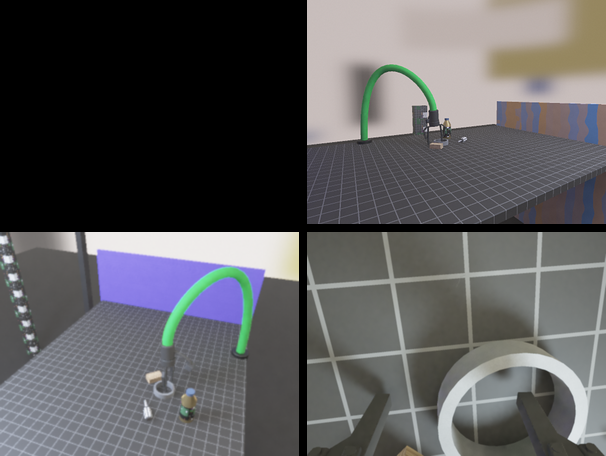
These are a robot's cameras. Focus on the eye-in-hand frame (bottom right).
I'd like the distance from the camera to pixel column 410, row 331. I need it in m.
0.128 m
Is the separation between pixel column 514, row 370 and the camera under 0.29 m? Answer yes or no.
Yes
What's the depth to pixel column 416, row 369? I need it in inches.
5.3 in
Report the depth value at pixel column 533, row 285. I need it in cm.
12.7 cm
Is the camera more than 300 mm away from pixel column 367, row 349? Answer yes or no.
No
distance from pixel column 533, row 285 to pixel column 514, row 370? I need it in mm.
55 mm
